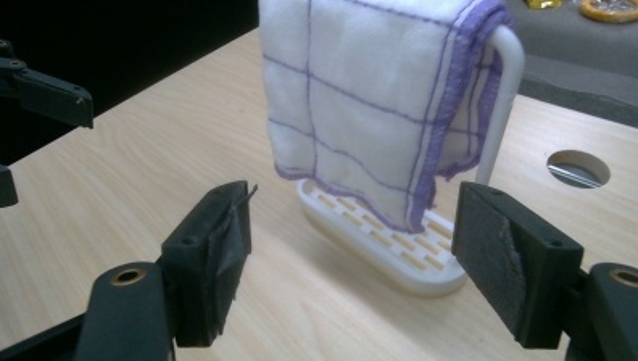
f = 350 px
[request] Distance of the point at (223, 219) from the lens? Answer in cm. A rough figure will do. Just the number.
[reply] 8
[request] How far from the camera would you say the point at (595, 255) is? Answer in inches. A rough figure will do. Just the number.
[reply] 10
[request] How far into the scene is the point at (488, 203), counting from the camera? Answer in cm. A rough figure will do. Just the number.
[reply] 9
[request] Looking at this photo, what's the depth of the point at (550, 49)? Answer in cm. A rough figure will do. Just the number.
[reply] 153
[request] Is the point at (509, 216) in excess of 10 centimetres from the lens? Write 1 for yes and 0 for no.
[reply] 0
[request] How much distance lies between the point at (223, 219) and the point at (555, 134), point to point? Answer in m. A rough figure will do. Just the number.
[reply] 0.38
